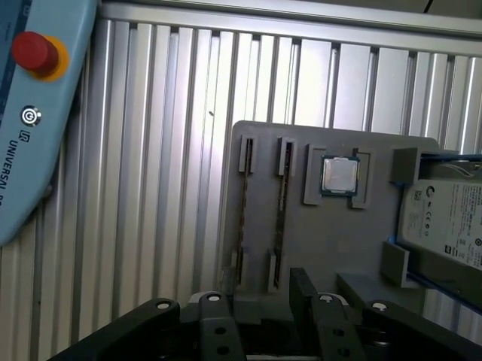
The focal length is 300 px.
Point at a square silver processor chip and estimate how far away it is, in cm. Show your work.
Location: (340, 169)
Opposite edges: (338, 195), (341, 157)
Size in pixels = √((341 - 338)² + (195 - 157)²) = 38 px
Real size ≈ 3.6 cm
Distance = focal length · real size / size in pixels = 300 · 3.6 / 38 = 28.4 cm
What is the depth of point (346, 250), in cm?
29.8
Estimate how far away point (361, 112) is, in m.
0.296
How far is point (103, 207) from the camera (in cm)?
29.5
